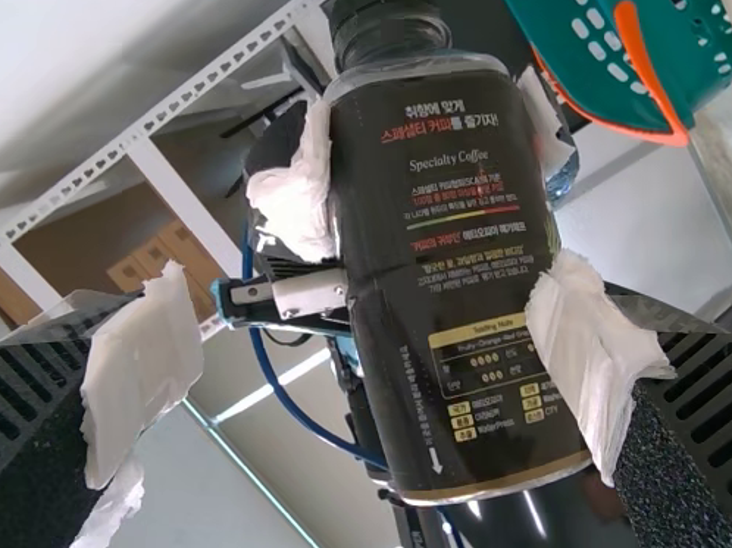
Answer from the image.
the spot at pixel (472, 391) z-depth (centimeters):
14.2
the spot at pixel (657, 232) vs the spot at pixel (485, 137) closest:
spot at pixel (485, 137)
distance from camera to the spot at pixel (83, 107) (centimeters):
116.1
distance from camera to the spot at pixel (476, 379) (centimeters):
14.2
direct distance the spot at pixel (83, 107)–the spot at pixel (476, 379) (centimeters):
121.9
dist the spot at pixel (174, 507) to the spot at pixel (472, 391) (centimeters):
244.1
